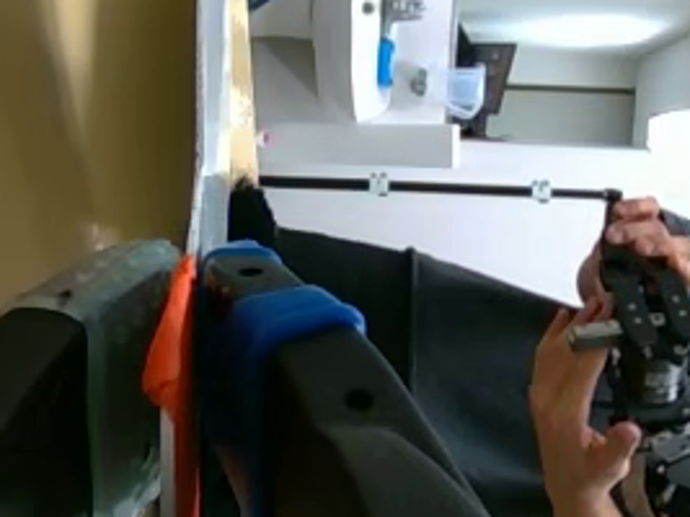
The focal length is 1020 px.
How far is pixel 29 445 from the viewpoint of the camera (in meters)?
0.084

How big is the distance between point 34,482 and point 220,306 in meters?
0.029

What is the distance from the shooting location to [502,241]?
2.428m

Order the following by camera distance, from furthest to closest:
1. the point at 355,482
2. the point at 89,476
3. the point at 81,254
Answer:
the point at 81,254 → the point at 89,476 → the point at 355,482

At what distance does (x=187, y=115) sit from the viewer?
148 mm

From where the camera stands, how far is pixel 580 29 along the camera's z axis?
2.975 meters

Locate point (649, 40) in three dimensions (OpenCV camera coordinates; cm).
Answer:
(88.2, -63.5, 298.5)

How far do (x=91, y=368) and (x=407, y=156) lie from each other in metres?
2.304

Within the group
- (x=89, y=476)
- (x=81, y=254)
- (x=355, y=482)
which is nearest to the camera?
(x=355, y=482)

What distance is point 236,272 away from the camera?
0.114 metres

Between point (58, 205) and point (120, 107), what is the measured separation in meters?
0.014

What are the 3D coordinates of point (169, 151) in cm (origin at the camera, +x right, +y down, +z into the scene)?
(-2.5, -1.5, 14.0)

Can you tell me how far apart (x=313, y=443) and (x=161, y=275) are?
0.038 meters

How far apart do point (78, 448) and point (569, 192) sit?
6.060ft

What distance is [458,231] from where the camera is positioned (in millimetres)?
2435

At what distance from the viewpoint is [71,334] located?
0.306 feet

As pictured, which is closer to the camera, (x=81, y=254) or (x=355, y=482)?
(x=355, y=482)

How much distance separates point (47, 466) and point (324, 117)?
95.38 inches

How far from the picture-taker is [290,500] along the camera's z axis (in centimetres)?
9.4

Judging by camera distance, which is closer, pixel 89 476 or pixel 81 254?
pixel 89 476

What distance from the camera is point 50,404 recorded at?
0.088 metres

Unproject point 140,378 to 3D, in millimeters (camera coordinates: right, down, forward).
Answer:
(-22, 13, 109)
